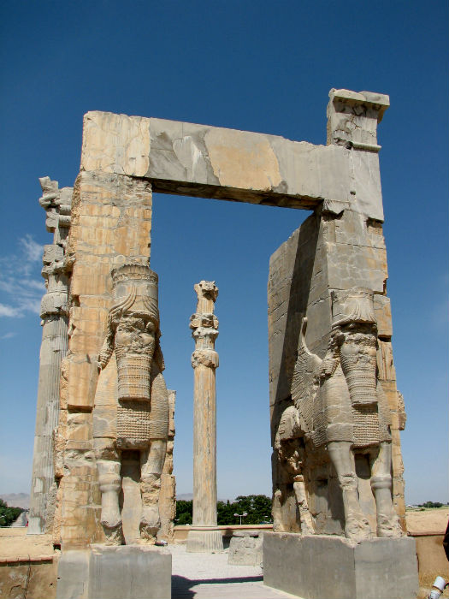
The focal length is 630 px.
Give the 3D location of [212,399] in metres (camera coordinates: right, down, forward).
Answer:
(-0.30, 2.52, 15.97)

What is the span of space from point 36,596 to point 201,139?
5209mm

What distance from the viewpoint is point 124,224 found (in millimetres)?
7102

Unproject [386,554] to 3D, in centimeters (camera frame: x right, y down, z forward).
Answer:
(159, 249, 617)

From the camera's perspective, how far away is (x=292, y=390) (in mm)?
8125

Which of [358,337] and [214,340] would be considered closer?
[358,337]

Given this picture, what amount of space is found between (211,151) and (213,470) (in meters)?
9.92

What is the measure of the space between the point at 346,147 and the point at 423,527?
7.82m

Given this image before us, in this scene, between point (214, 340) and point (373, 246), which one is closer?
point (373, 246)

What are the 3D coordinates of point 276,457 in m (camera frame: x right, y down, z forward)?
(0.70, 2.11, 8.44)

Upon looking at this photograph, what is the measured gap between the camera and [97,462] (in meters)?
6.09

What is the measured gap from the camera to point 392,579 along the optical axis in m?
6.14

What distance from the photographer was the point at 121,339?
20.5ft

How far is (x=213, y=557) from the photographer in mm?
13422

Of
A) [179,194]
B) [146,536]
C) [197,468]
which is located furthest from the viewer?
[197,468]

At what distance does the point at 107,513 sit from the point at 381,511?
2.74 metres

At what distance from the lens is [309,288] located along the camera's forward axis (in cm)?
807

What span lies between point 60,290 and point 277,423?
869 cm

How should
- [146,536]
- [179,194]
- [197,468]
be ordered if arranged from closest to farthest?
[146,536]
[179,194]
[197,468]

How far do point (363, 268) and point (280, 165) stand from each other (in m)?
1.62

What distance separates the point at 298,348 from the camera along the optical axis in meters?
8.17

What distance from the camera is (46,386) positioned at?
48.8 ft
